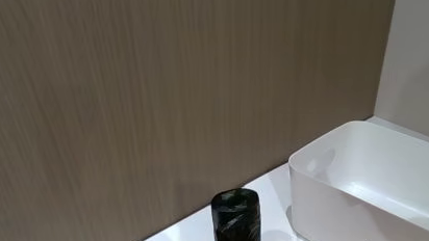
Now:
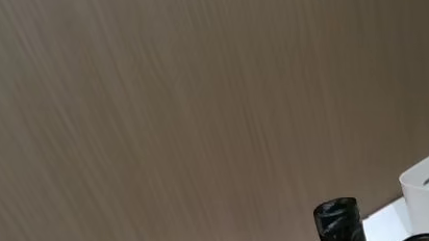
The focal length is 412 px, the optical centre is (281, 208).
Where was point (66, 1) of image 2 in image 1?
out of view
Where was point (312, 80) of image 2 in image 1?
[210, 36]
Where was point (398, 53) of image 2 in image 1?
[298, 22]
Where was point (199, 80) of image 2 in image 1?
[74, 13]
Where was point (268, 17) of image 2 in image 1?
out of view
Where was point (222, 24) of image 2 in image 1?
out of view
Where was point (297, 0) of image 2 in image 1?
out of view
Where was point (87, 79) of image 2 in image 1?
out of view
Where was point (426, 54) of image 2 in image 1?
[322, 28]
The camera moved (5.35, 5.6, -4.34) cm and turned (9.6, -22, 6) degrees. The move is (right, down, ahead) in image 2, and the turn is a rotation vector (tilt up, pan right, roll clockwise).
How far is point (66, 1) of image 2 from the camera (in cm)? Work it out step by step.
Same point in image 1: out of view, so can't triangulate
Estimated depth ≈ 41.2 cm
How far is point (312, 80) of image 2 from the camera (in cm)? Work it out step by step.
Same point in image 1: (210, 36)
Lens distortion: small
Without the rotation = (210, 36) rotated by (-9.6, 22, -6) degrees = (356, 113)
Shift in x = 356 − 312 = 44 px
Pixels from centre = 356 − 281 = 75 px
Depth = (focal length × move right − pixels from centre × move ahead) ÷ shift = (412 × 5.35 − 75 × (-4.34)) ÷ 44 = (2204.2 − (-325.5)) ÷ 44 = 2529.7 ÷ 44 = 57.5 cm
